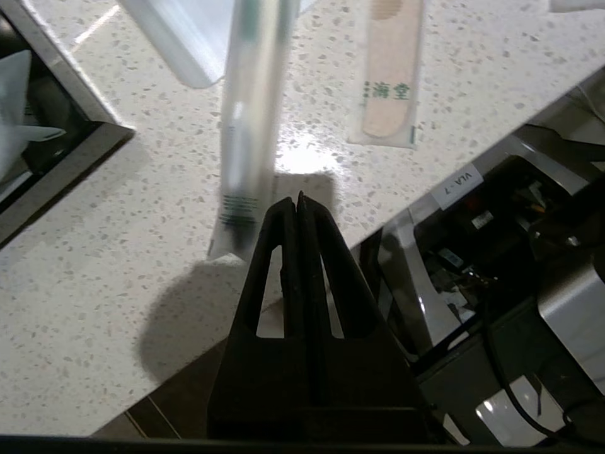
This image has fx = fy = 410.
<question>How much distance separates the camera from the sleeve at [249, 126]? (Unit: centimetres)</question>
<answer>24.2 cm</answer>
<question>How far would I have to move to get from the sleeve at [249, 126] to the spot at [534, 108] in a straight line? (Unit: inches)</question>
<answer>6.4 in</answer>
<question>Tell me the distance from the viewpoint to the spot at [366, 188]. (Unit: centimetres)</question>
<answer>24.9 cm</answer>
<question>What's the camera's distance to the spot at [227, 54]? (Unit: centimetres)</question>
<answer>24.3 cm</answer>
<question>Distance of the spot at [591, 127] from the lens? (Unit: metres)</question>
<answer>1.110 m</answer>
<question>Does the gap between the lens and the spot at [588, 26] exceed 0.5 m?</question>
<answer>no</answer>
